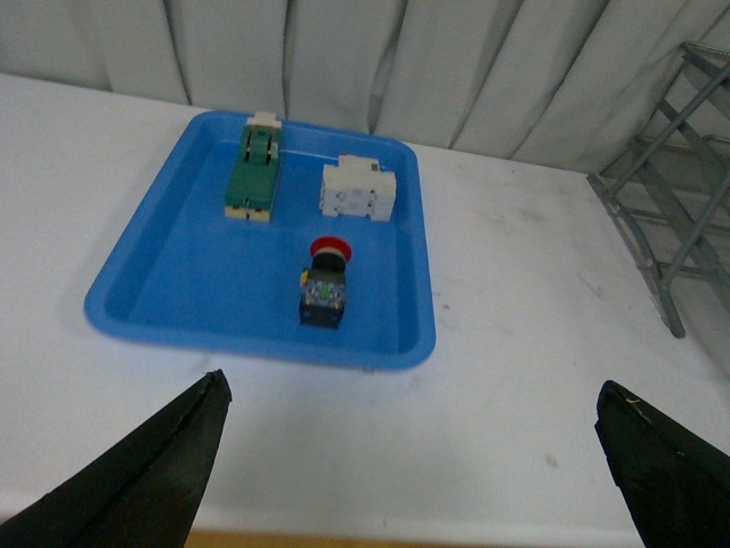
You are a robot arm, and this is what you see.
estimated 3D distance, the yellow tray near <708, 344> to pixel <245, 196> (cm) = not found
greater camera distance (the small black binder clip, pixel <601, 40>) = no small black binder clip in this image
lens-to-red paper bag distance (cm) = no red paper bag visible
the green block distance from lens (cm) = 45.9
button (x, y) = <325, 282>
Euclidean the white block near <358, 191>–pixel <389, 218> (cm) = 4.7
